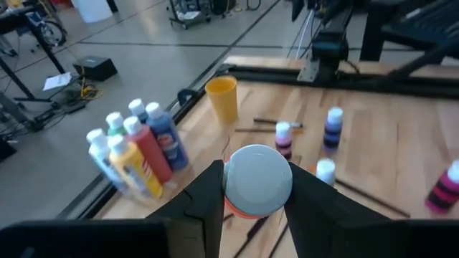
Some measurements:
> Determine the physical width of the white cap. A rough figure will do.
around 3 cm
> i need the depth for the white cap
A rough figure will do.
around 9 cm
